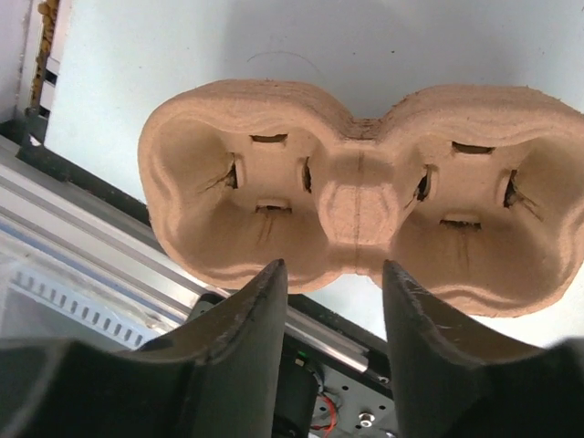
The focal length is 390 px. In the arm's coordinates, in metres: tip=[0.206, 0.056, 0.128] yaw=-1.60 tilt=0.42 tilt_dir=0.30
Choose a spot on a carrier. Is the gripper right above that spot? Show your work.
Carrier: pixel (378, 202)
Spot straight below the gripper: (345, 223)
Offset right in the picture ≈ 0.015 m
Offset up in the picture ≈ 0.012 m
Picture right, in the arm's axes = (cos(yaw), sin(yaw)) = (cos(-1.60), sin(-1.60)) = (-0.029, -1.000)
Picture up, in the arm's axes = (-sin(yaw), cos(yaw)) = (1.000, -0.029)
Move = offset right · picture right + offset up · picture up = 0.015 · (-0.029, -1.000) + 0.012 · (1.000, -0.029) = (0.012, -0.015) m
Target = tip + move = (0.206, 0.056) + (0.012, -0.015) = (0.218, 0.041) m
Distance to move = √(0.012² + (-0.015)²) = 0.019 m
Lined up (within 0.02 m)? 0.019 < 0.02, so yes
